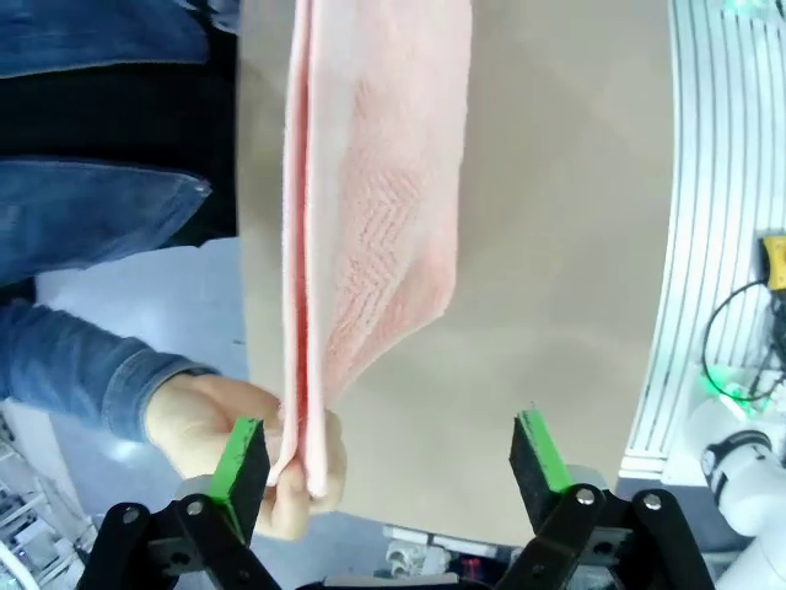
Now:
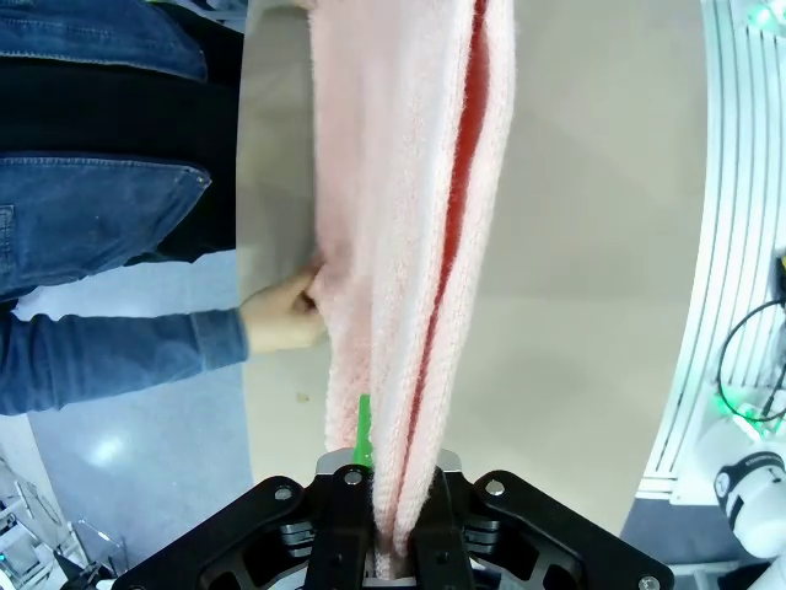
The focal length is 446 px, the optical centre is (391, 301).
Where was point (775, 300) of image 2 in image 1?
[758, 280]
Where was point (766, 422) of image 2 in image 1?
[753, 401]
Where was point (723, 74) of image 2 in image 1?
[699, 59]
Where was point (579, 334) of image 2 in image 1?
[552, 313]
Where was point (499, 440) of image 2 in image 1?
[482, 415]
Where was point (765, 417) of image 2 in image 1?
[752, 396]
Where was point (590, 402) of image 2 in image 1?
[567, 378]
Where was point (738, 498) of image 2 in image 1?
[722, 475]
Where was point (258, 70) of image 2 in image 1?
[253, 77]
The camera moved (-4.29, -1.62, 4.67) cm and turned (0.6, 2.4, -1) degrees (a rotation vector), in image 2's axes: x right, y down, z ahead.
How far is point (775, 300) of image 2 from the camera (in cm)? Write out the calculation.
In image 1: (758, 280)
Lens distortion: too large to triangulate
Depth: about 52.8 cm
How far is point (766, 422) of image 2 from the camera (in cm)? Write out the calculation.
In image 1: (753, 401)
Lens distortion: too large to triangulate
Depth: about 51.7 cm
